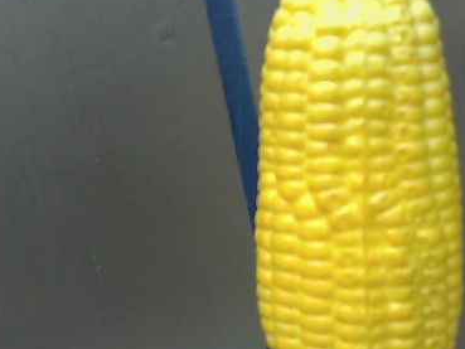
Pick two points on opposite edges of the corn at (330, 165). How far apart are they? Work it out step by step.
Actual size ≈ 4.2 cm
Edge pixels: (260, 165), (456, 165)
Apparent size = 456 − 260 = 196 px
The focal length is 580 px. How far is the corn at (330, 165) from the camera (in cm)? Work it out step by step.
Distance = focal length × actual size ÷ apparent size = 580 × 4.2 ÷ 196 = 12.4 cm
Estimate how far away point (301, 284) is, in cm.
12.6
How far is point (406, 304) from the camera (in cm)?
12.3
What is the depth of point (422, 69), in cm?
11.2
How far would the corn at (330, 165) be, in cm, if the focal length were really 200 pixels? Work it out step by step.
Distance = focal length × actual size ÷ apparent size = 200 × 4.2 ÷ 196 = 4.3 cm
